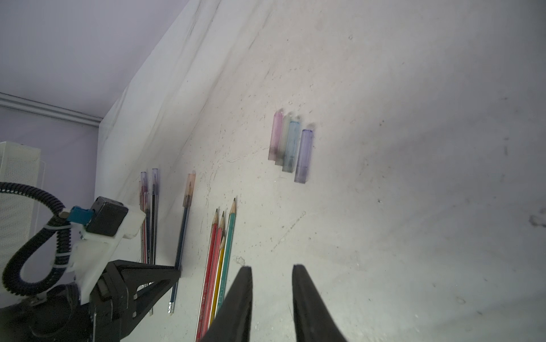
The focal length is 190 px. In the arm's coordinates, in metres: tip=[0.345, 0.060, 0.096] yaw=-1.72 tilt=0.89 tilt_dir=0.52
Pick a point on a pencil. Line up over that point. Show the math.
Pencil: at (215, 221)
Going straight down, the gripper lands at: (330, 248)
Gap right in the picture ≈ -0.147 m
Gap up in the picture ≈ 0.013 m
Picture right, in the arm's axes = (cos(yaw), sin(yaw)) = (cos(-1.72), sin(-1.72)) = (-0.149, -0.989)
Picture up, in the arm's axes = (-sin(yaw), cos(yaw)) = (0.989, -0.149)
Move = gap right × picture right + gap up × picture up = -0.147 × (-0.149, -0.989) + 0.013 × (0.989, -0.149) = (0.035, 0.143) m
Target = tip + move = (0.345, 0.060) + (0.035, 0.143) = (0.380, 0.203) m
Length of the move = √(0.035² + 0.143²) = 0.147 m
Lined up before moving (within 0.02 m)? 0.147 ≥ 0.02, so no
